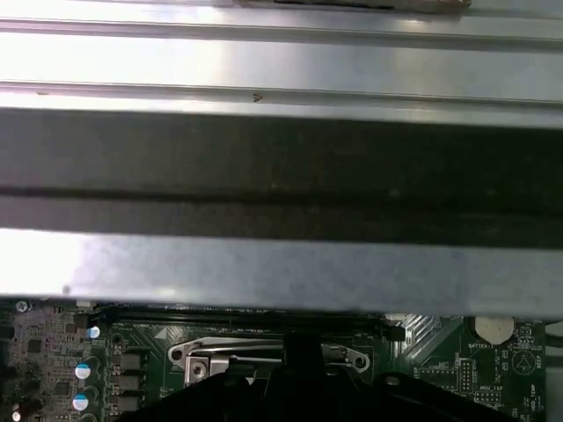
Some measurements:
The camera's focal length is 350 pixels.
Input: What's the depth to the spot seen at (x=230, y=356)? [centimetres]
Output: 17.6 cm
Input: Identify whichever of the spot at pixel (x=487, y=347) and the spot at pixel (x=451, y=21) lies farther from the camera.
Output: the spot at pixel (x=451, y=21)
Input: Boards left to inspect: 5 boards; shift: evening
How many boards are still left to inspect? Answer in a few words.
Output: 5 boards
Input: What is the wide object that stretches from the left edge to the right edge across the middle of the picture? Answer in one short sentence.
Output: It is a metal bar or rail with a grooved profile.
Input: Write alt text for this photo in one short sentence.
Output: A wide metal rail blocks much of the view above a green computer motherboard.
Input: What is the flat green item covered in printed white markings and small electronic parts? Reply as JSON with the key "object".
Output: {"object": "circuit board"}
